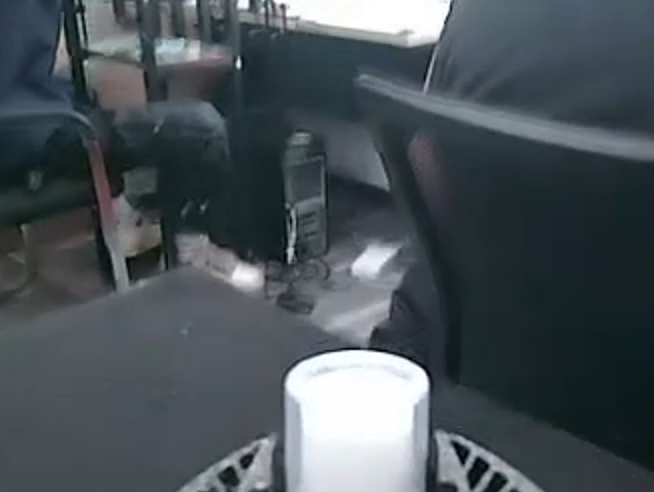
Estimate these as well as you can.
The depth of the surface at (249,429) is 1.8 ft.
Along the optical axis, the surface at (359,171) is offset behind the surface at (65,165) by 1.8 ft.
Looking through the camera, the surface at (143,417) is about 1.9 ft away.
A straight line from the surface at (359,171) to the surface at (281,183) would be 0.9 ft long.
